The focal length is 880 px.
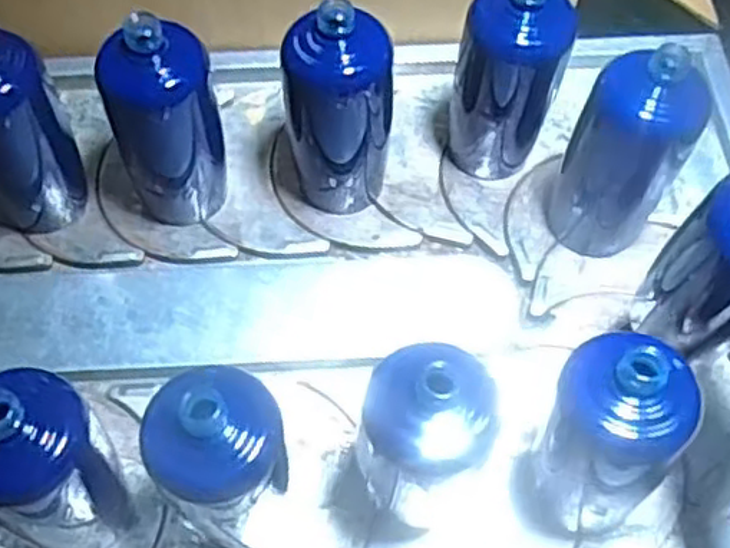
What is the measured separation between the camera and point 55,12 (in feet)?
2.632

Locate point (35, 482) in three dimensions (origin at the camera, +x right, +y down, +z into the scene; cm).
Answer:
(-18.3, 11.6, 48.1)

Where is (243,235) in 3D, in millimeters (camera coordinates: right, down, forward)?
(-104, -32, 750)

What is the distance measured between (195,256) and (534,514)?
0.341 metres

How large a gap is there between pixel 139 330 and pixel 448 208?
0.277 m

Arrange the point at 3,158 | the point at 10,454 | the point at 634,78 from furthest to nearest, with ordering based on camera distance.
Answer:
the point at 3,158 → the point at 634,78 → the point at 10,454

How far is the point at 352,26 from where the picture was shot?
0.627 m

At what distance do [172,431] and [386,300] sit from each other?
0.906ft

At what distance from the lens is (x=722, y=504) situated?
2.133 ft

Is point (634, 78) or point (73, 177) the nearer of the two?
point (634, 78)

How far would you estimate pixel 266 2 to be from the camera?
82.3 cm

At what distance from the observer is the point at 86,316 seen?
0.686 m

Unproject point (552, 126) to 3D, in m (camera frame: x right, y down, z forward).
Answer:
(0.172, -0.134, 0.814)

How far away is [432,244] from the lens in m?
0.747

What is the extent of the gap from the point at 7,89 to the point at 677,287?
0.484 meters

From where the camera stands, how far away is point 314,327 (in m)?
0.704

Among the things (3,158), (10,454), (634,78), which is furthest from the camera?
(3,158)

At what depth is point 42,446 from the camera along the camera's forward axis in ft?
1.576

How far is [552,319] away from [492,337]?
0.165 ft

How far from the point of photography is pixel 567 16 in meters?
0.652

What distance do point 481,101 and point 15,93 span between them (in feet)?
1.161

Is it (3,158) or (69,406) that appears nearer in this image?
(69,406)

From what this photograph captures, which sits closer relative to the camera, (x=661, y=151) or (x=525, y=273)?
(x=661, y=151)
